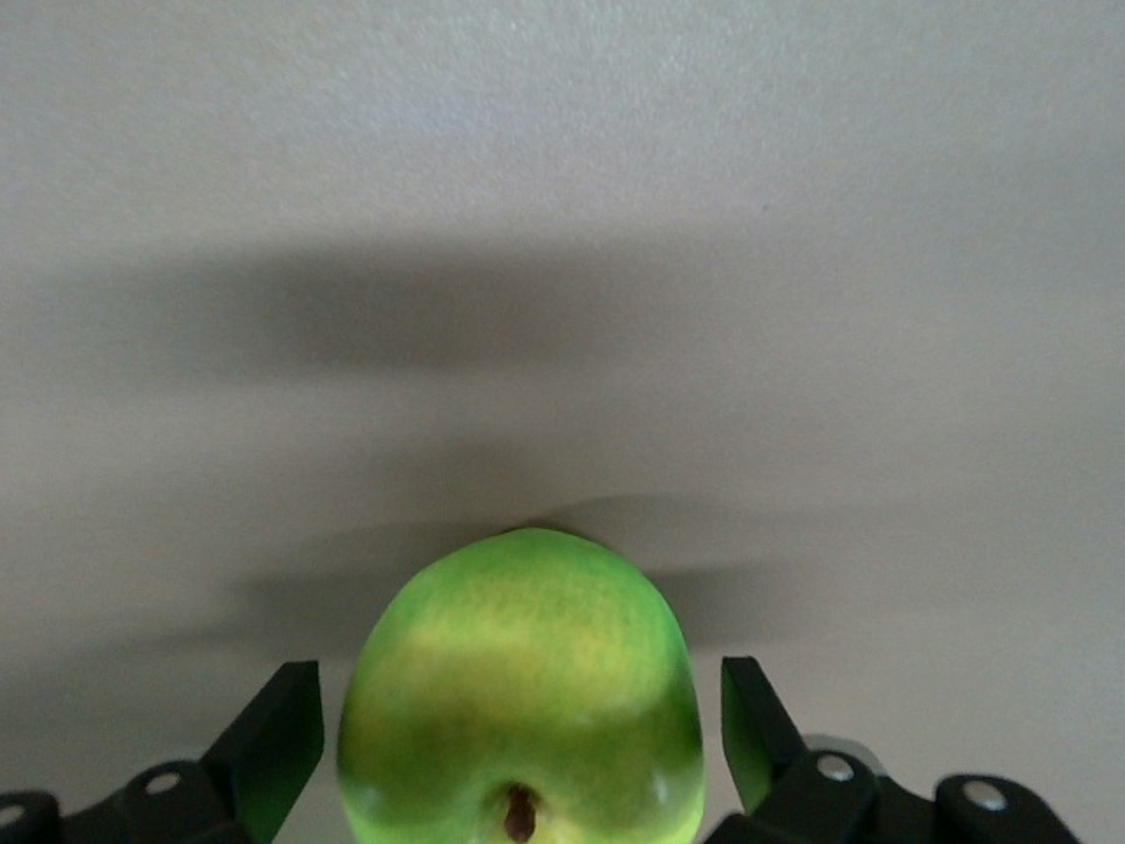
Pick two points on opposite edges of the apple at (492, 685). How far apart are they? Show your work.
True size ~ 7.4 cm
Edges: (348, 685), (693, 685)
Apparent size = 693 - 348 = 345 px
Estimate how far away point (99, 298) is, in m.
0.152
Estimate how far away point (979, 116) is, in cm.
14.9
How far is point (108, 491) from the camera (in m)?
0.169
